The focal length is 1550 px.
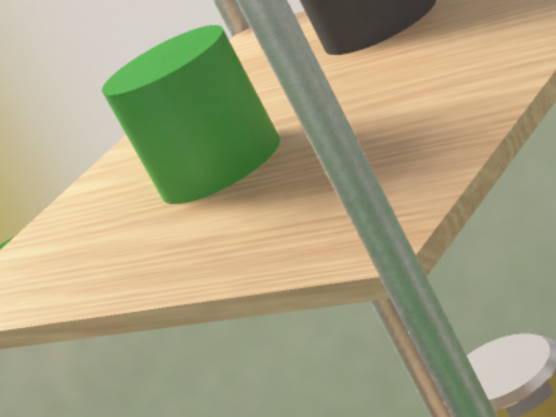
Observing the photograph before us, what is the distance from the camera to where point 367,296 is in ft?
1.68

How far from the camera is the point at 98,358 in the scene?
124.0 cm

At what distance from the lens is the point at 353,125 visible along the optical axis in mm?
644

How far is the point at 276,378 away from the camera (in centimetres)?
128.5

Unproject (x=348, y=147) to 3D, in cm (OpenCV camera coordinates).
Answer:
(2.2, -1.9, 47.6)

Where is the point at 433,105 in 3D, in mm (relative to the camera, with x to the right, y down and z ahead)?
(62, -41, 620)

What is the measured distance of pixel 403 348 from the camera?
0.95 meters

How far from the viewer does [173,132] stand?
0.64 metres

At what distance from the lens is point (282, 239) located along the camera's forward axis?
0.57 m

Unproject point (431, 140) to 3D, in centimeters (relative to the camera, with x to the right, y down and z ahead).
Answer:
(5.8, -2.6, 58.8)

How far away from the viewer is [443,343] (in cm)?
50.0

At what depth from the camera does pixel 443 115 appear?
605 mm
